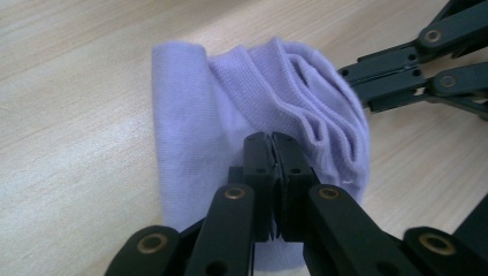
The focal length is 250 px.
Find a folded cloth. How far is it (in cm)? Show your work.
Location: (230, 115)
Endpoints: (156, 137), (366, 120)
Size in pixels = sqrt((366 - 156)^2 + (137 - 120)^2) = 211 px
True size: about 7.6 cm
Depth = focal length * true size / size in pixels = 250 * 7.6 / 211 = 9.0 cm
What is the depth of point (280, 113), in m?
0.09
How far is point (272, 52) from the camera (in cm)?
9.2
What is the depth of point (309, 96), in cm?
8.8
